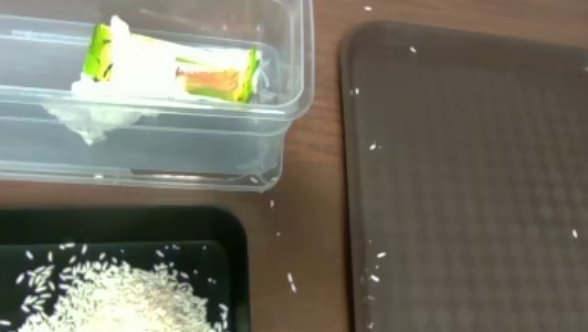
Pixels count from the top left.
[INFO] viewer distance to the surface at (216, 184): 378 mm
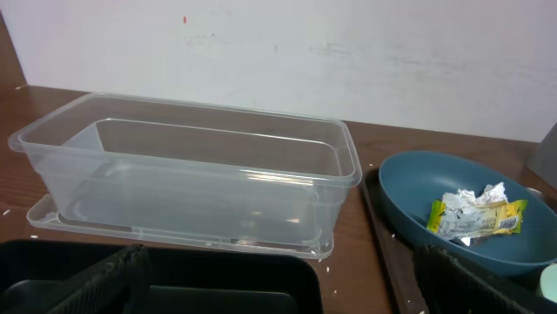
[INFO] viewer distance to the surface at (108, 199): 283 mm
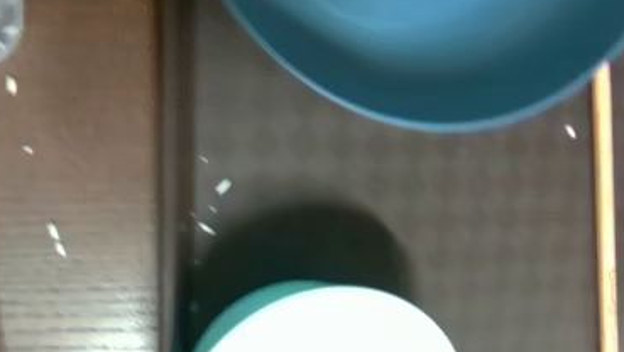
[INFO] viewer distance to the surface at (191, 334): 230 mm
